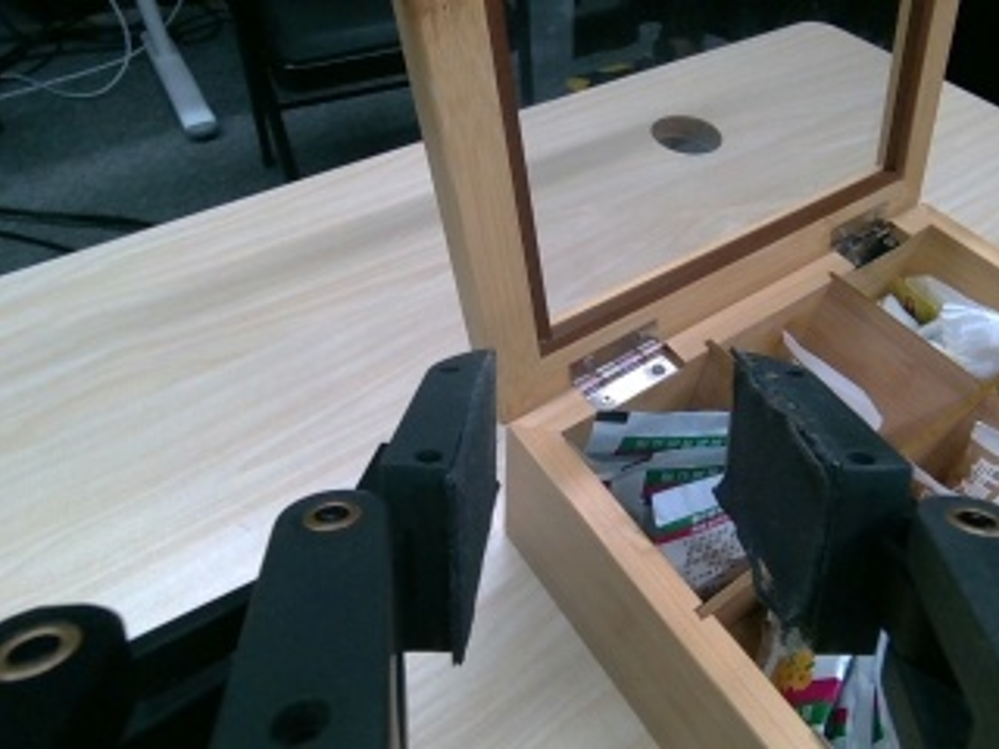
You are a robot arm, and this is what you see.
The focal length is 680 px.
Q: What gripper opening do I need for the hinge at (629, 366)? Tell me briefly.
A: Probably around 1.8cm.
